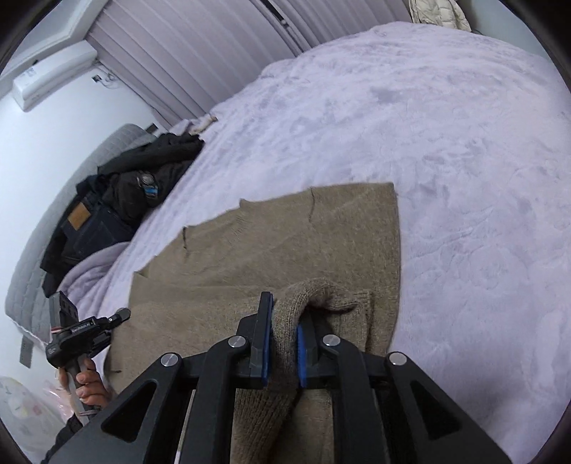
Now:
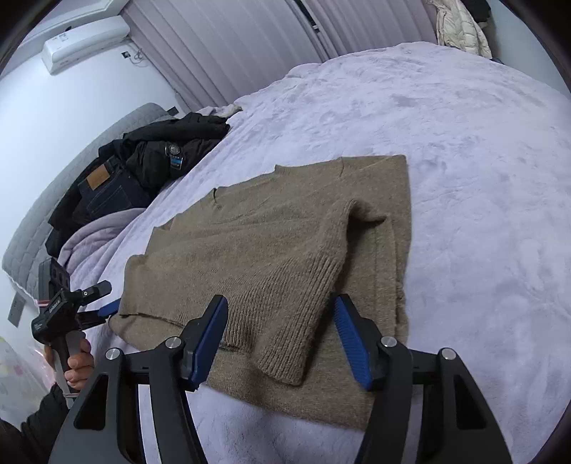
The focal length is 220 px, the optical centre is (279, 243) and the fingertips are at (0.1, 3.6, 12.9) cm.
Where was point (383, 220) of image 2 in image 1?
[352, 308]
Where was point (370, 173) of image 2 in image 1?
[346, 218]
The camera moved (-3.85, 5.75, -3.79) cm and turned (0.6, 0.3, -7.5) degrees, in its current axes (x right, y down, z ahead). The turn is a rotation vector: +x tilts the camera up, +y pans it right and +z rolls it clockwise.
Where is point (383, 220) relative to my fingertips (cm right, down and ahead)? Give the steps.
Match in image 1: (352, 308)
Lens distortion: small
Without the rotation = (352, 308) rotated by (-0.6, -0.3, 7.5) degrees = (342, 319)
Parallax in y = 319 - 220 = 99 px
Pixels from centre = 319 - 243 = 76 px
Depth = (focal length * move down - pixels from centre * move ahead) / parallax = (220 * 5.75 - 76 * (-3.79)) / 99 = (1265 - (-288.04)) / 99 = 1553.04 / 99 = 15.7 cm
Right of the camera ≈ 8.0 cm
Down from the camera ≈ -1.7 cm
From the fingertips = (right, down, depth) - fingertips = (8.0, -1.7, 15.7) - (0.1, 3.6, 12.9) = (7.9, -5.3, 2.8) cm
Would the fingertips close on that exact spot? no
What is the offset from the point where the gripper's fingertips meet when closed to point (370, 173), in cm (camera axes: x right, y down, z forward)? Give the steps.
Match in image 1: (346, 218)
Lens distortion: too large to triangulate
Depth by eye ≈ 19.6 cm
Right of the camera ≈ 9.0 cm
Down from the camera ≈ -6.8 cm
From the fingertips = (right, down, depth) - fingertips = (9.0, -6.8, 19.6) - (0.1, 3.6, 12.9) = (8.9, -10.4, 6.7) cm
Would the fingertips close on that exact spot? no
